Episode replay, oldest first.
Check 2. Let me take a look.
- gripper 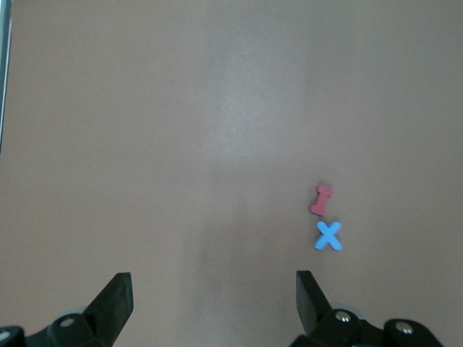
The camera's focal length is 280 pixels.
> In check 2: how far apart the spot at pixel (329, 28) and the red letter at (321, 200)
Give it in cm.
Approximately 19.7cm.
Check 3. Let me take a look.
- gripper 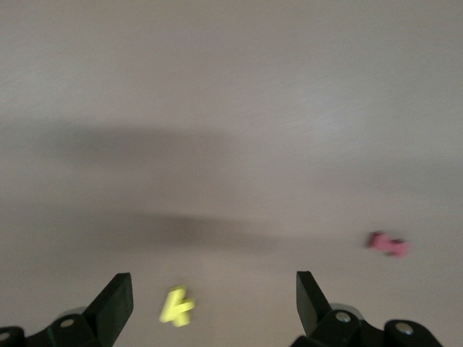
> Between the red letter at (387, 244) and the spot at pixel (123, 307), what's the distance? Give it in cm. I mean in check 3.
Approximately 23.6cm.
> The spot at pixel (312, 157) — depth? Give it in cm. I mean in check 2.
Approximately 32.2cm.
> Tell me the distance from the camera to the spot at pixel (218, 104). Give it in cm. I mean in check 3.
Approximately 23.9cm.
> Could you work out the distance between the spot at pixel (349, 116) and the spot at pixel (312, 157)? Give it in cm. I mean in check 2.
Approximately 6.3cm.
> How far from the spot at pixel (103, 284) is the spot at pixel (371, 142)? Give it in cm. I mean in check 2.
Approximately 36.1cm.
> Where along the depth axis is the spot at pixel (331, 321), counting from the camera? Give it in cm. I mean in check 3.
Approximately 10.1cm.
